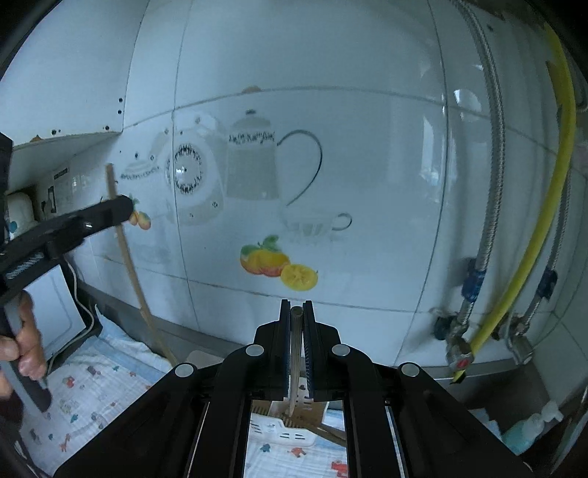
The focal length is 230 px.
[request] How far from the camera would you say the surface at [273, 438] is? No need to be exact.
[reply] That's 25 cm.
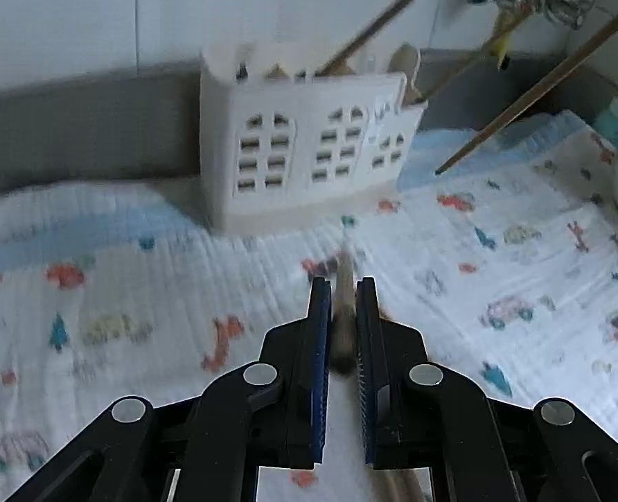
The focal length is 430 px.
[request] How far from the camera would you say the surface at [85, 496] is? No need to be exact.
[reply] That's 6 cm.
